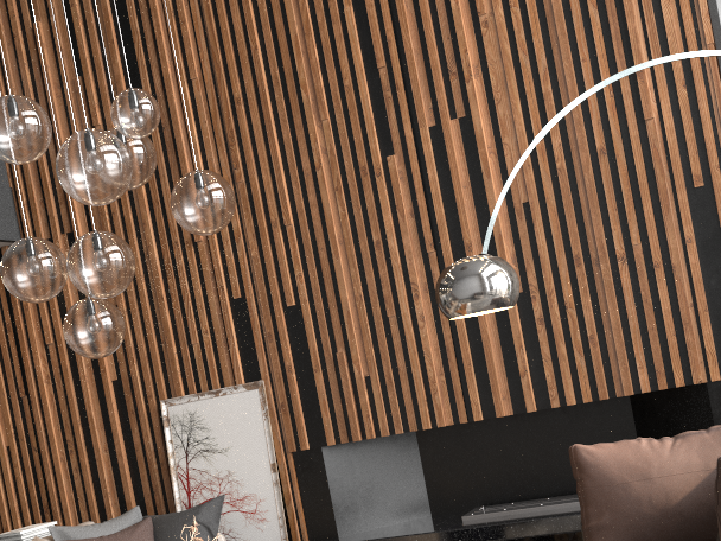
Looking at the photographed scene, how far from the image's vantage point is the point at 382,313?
585 centimetres

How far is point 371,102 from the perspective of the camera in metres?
5.92

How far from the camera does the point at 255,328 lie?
6115 millimetres

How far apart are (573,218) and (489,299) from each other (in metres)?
1.76

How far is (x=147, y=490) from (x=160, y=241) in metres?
1.55

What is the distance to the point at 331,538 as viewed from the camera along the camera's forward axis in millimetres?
5933

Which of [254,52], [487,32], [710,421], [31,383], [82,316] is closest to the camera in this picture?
[82,316]

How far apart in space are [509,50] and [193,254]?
2.16m

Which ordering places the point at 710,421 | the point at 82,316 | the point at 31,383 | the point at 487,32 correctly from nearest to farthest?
the point at 82,316 < the point at 710,421 < the point at 487,32 < the point at 31,383

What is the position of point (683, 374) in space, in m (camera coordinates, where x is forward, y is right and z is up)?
(5.25, 1.62, -0.53)

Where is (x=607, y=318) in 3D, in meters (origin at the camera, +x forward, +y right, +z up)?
(5.39, 1.27, -0.25)

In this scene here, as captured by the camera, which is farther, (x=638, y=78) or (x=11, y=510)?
(x=11, y=510)

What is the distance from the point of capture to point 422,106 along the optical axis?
5780mm

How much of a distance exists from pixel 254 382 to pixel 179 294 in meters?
0.74

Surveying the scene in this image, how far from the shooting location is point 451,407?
5.68 metres

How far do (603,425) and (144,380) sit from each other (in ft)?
9.13

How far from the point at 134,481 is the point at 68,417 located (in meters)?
0.63

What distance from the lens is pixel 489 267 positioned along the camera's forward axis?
3883 mm

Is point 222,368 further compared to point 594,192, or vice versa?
point 222,368

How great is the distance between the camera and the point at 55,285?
374cm

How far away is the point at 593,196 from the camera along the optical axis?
5.43 m

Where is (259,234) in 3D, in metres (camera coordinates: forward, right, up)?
(6.15, -0.60, 0.21)

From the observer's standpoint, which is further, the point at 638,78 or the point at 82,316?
the point at 638,78
